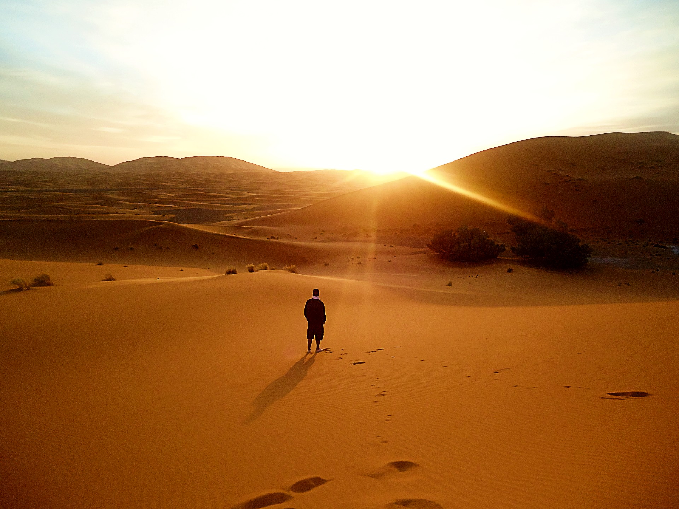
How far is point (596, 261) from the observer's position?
1049 inches

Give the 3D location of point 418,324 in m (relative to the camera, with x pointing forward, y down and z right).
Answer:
(11.21, 2.01, 2.27)

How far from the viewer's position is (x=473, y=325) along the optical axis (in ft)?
35.0

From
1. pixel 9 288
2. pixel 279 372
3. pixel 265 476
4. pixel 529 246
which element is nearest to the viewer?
pixel 265 476

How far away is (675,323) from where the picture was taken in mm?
8570

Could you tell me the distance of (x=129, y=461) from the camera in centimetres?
437

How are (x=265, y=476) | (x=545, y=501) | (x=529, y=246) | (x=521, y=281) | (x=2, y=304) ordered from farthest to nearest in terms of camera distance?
1. (x=529, y=246)
2. (x=521, y=281)
3. (x=2, y=304)
4. (x=265, y=476)
5. (x=545, y=501)

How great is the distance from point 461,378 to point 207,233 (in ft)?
109

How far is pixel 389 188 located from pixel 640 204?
1191 inches

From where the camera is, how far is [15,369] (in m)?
7.34

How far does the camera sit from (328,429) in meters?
4.97

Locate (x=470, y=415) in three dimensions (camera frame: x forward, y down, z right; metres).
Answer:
(5.00, 2.06, 1.67)

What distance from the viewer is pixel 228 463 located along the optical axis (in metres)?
4.25

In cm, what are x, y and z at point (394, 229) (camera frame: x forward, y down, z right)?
(4653, -292, 649)

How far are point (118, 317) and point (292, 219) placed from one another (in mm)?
45345

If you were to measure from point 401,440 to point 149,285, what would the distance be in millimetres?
12193

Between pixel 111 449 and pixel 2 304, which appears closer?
pixel 111 449

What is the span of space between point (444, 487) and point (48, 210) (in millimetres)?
67599

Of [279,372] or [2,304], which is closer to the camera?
[279,372]

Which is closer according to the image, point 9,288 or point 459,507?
point 459,507

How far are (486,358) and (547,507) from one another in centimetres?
455

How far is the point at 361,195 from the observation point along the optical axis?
194 ft

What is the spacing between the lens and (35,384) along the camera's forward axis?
22.2 ft
